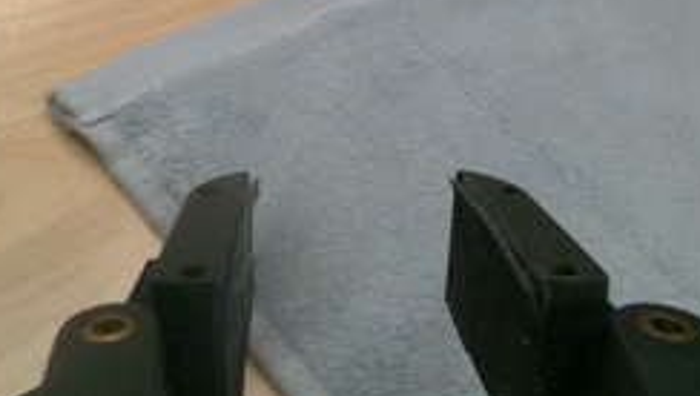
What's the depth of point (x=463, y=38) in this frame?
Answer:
Roughly 8.6 inches
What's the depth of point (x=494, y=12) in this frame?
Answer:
Roughly 9.3 inches
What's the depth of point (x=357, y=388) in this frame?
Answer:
Roughly 5.2 inches
